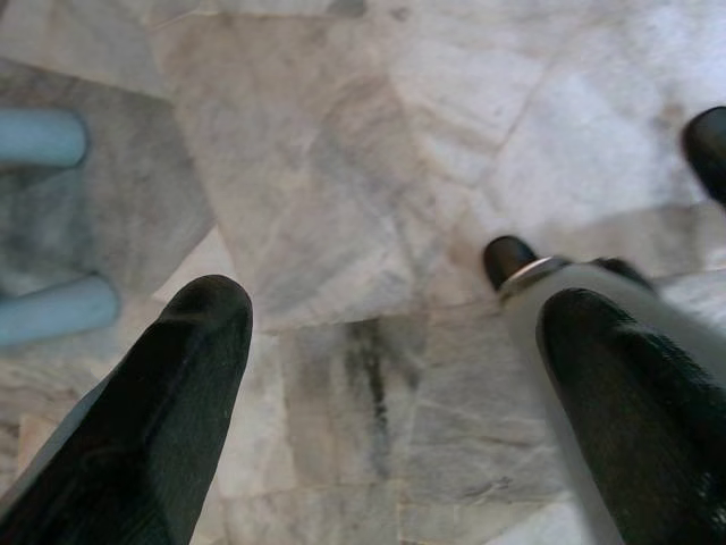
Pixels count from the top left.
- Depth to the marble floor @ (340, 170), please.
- 64.0 cm.
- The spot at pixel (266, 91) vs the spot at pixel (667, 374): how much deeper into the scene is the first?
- 57.7 cm.
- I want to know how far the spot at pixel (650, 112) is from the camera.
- 54.9 cm.
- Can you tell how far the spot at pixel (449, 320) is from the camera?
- 64.6 cm.
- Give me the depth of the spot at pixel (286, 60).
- 62.9 cm.
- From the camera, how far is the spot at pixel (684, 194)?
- 55.8 cm.
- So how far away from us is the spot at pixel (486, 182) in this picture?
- 60.4 cm.
